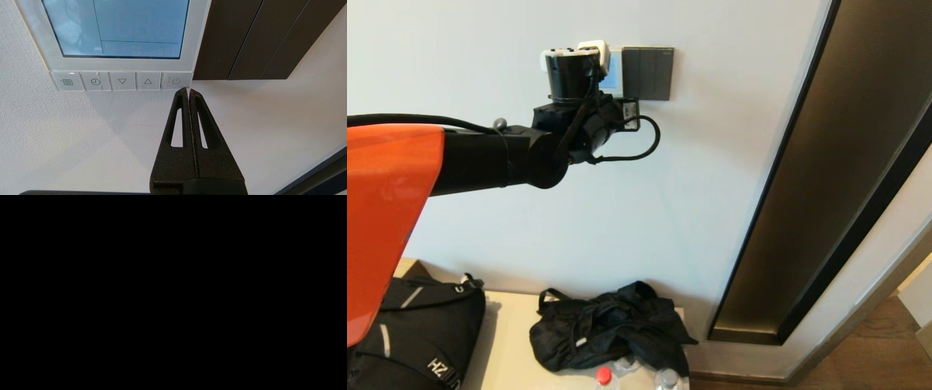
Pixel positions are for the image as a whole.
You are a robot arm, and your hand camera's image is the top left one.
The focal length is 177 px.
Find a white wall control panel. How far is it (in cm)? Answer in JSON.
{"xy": [119, 66], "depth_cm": 10.4}
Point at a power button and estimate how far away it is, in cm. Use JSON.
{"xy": [175, 81], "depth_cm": 11.5}
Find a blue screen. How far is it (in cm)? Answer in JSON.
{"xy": [122, 27], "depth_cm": 8.7}
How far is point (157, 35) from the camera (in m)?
0.09
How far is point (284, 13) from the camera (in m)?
0.10
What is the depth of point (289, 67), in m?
0.14
